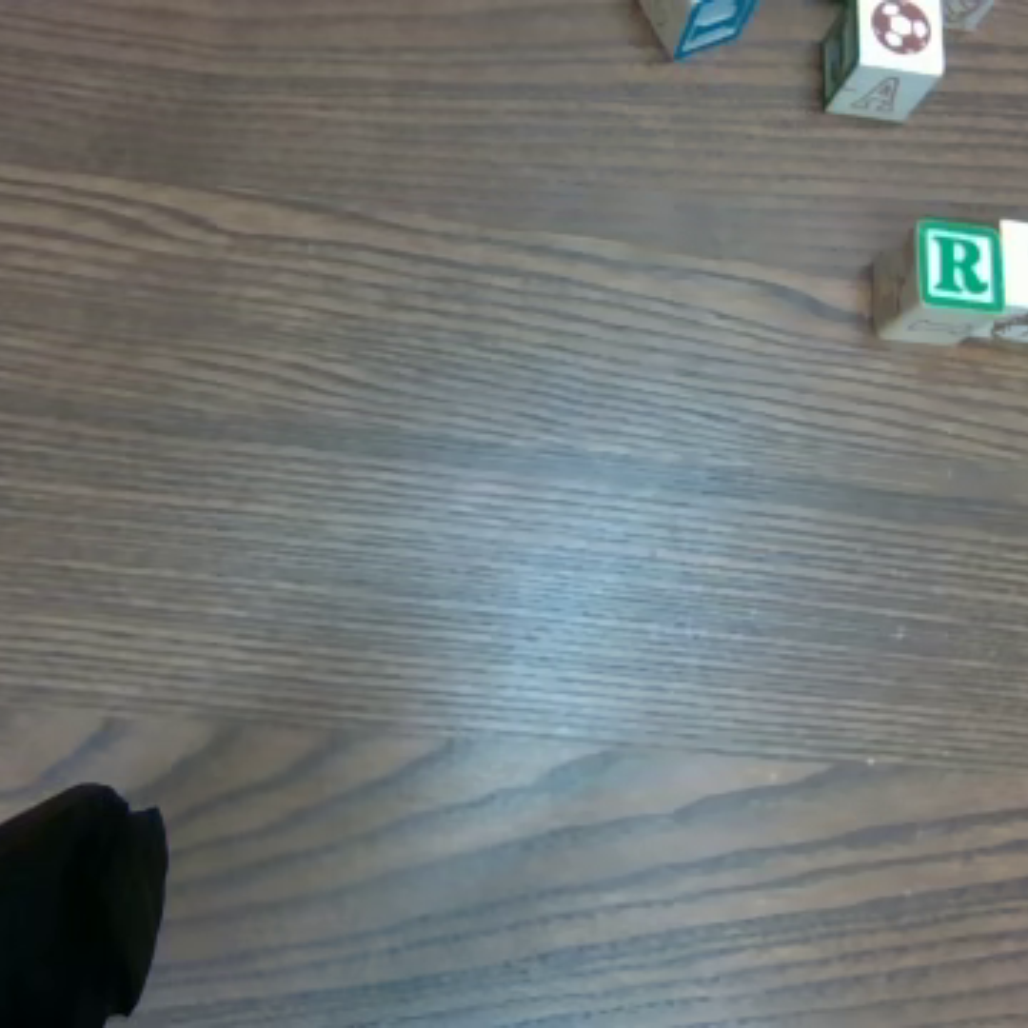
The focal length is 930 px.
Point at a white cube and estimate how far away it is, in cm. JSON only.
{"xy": [883, 44], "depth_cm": 30.6}
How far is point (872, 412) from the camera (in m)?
0.314
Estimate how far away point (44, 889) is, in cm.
8.3
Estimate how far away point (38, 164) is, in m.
0.280
